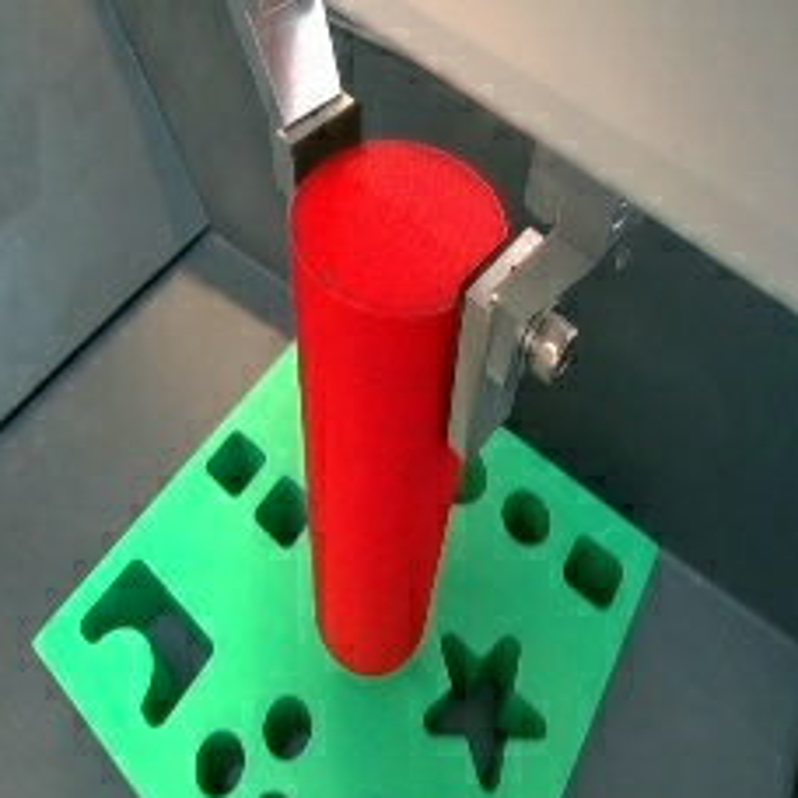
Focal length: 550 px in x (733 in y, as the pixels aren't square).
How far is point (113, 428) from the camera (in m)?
0.383
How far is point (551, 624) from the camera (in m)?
0.271
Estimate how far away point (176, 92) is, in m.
0.437
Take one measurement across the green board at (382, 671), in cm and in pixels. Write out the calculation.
True size ≈ 24.5 cm
Edge pixels: (103, 560), (580, 751)
Size in the image = √((580 − 103)² + (751 − 560)²) = 514 px
